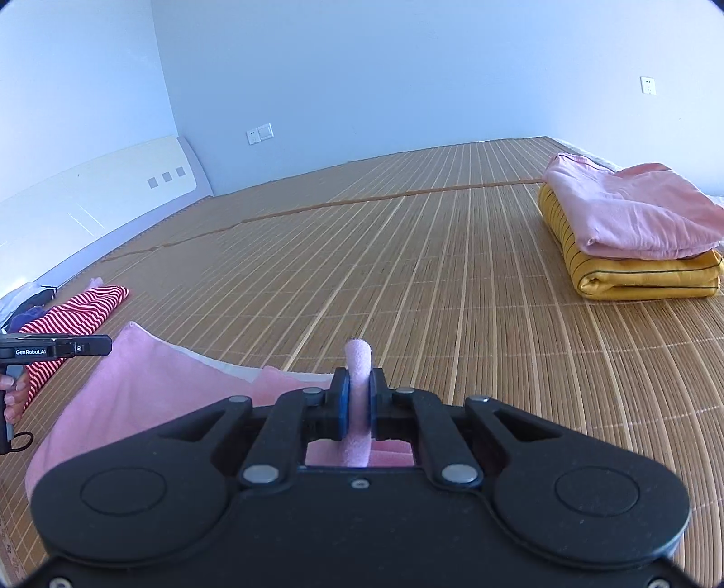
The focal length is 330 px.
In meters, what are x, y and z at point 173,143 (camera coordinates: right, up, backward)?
(-1.167, 0.960, -1.724)

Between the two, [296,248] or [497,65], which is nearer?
[296,248]

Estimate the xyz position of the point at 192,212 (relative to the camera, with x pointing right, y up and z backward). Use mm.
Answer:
(-863, 434, -1560)

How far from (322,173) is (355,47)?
27.04 inches

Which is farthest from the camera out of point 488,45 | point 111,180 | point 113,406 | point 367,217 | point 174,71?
point 174,71

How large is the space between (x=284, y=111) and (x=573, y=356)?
1.826 metres

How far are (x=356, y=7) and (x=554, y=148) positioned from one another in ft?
3.766

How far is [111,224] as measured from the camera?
133.2 centimetres

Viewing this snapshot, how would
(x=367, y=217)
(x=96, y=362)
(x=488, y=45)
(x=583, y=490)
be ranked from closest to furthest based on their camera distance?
(x=583, y=490) < (x=96, y=362) < (x=367, y=217) < (x=488, y=45)

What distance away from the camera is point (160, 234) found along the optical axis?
127.3 cm

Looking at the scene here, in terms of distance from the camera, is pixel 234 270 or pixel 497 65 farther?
pixel 497 65

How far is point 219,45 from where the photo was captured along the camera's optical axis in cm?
144.8

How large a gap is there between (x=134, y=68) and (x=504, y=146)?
2.177 meters

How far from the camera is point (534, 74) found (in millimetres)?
1135

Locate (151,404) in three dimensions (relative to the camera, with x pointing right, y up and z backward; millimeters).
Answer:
(-198, -102, -264)

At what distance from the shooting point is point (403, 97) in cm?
139.6

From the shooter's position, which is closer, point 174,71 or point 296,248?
point 296,248

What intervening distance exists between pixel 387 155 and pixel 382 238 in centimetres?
111.7

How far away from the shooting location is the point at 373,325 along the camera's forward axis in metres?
0.305

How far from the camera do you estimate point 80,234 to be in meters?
1.167

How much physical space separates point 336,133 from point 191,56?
1.154 meters

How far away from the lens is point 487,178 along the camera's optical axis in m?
0.713

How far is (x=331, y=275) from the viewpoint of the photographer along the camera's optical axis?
0.431 meters
